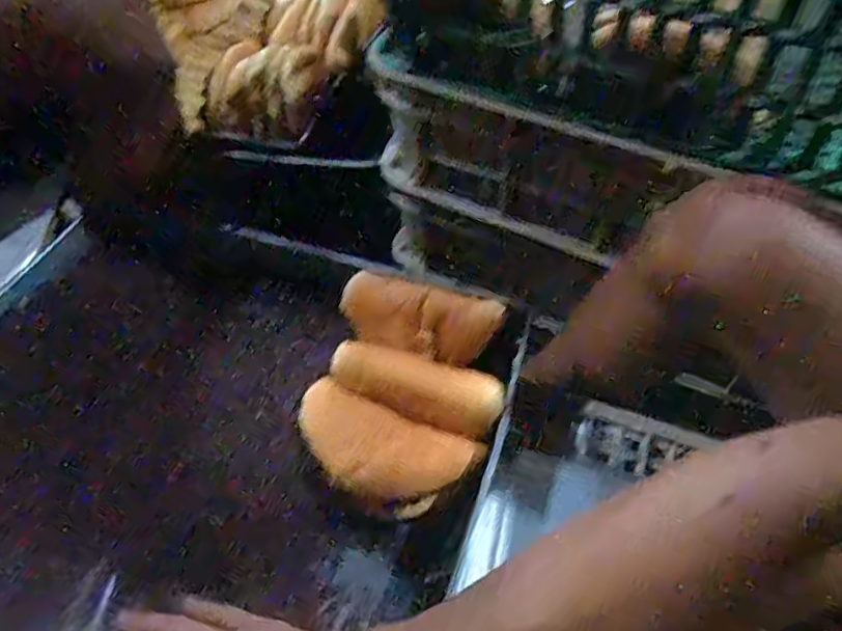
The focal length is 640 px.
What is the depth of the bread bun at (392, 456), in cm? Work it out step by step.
Opposite edges: (304, 392), (475, 466)
Physical size ≈ 14.7 cm
Size in pixels = √((475 − 304)² + (466 − 392)²) = 186 px
Depth = focal length × physical size ÷ size in pixels = 640 × 14.7 ÷ 186 = 50.6 cm
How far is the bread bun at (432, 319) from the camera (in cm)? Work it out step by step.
Opposite edges: (340, 301), (492, 337)
Physical size ≈ 14.0 cm
Size in pixels = √((492 − 340)² + (337 − 301)²) = 156 px
Depth = focal length × physical size ÷ size in pixels = 640 × 14.0 ÷ 156 = 57.4 cm
